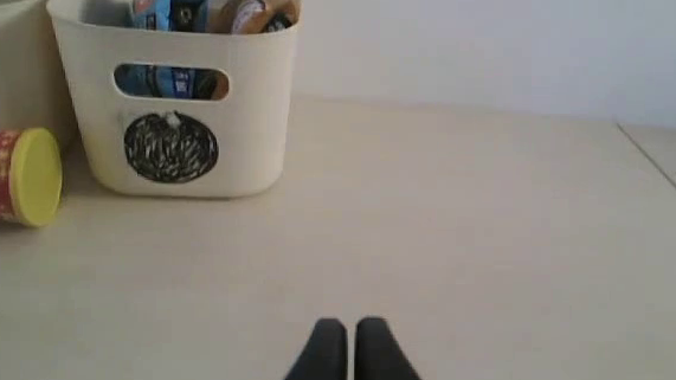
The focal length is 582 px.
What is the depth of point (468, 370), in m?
0.355
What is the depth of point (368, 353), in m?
0.099
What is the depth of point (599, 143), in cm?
65.7
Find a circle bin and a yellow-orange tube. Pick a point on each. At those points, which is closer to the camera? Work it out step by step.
Circle bin: at (178, 78), depth ≈ 45.6 cm
Yellow-orange tube: at (18, 176), depth ≈ 39.5 cm
Compare the depths: 39.5 < 45.6
Closer: yellow-orange tube
